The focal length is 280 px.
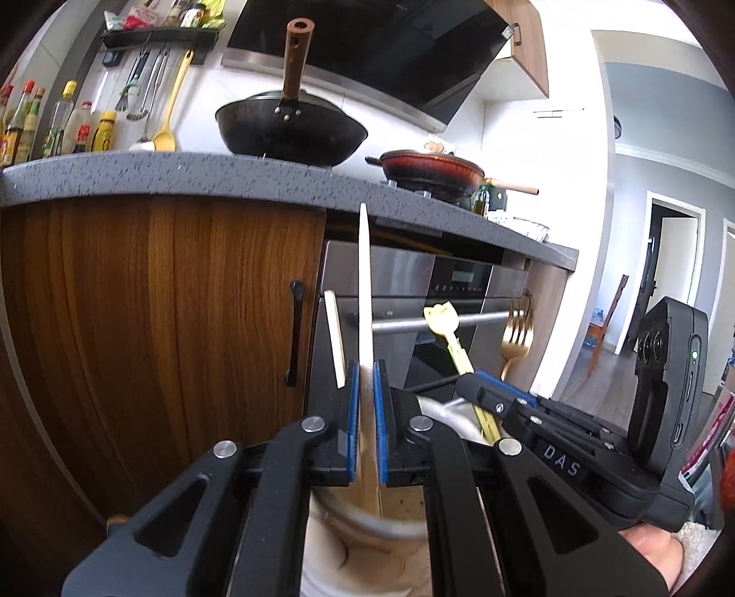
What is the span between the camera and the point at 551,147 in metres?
0.898

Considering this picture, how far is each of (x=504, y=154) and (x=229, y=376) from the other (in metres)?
1.406

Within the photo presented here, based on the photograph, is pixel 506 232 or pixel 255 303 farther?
pixel 506 232

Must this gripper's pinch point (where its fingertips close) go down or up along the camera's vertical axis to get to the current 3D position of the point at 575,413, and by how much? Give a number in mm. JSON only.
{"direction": "down", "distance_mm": 43}

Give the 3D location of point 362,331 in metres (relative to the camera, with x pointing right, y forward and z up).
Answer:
(-0.001, 0.139, -0.015)

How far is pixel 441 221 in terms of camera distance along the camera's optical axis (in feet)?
1.343

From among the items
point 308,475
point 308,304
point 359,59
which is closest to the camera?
point 308,475

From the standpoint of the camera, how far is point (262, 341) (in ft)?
1.145

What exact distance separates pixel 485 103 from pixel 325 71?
0.951 metres

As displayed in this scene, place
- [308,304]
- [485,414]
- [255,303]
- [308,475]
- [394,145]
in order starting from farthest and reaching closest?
[394,145] > [308,304] > [255,303] > [485,414] > [308,475]

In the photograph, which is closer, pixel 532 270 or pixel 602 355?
pixel 532 270

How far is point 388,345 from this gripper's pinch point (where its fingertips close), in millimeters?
344

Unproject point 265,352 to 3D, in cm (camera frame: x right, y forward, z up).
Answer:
(-13.1, 35.6, -6.8)

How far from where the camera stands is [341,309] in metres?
0.396

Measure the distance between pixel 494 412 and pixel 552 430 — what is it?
0.165ft

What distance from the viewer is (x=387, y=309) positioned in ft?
1.460

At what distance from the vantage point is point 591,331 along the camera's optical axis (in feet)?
5.814

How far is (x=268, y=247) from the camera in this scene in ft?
1.036

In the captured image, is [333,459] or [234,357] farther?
[234,357]

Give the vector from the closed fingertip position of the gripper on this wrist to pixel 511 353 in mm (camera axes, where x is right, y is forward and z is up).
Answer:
(123, 79, -8)

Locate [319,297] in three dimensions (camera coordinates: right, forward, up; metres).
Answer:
(-0.059, 0.376, 0.006)

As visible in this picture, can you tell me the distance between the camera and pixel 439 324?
20.7 centimetres

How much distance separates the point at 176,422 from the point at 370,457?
349 millimetres

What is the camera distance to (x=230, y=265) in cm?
29.7

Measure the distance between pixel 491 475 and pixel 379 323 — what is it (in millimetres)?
329

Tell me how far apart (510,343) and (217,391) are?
352 mm

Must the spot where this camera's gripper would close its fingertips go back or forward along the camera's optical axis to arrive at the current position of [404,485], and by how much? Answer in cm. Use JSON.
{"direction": "back", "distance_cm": 6.3}
